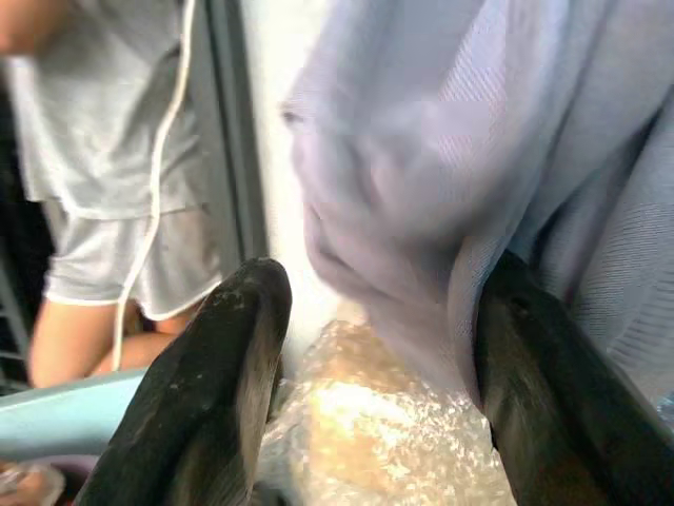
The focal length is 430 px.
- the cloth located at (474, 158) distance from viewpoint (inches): 3.0
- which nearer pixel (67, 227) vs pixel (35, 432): pixel (35, 432)
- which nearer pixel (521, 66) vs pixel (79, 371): pixel (521, 66)
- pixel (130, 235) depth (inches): 27.6
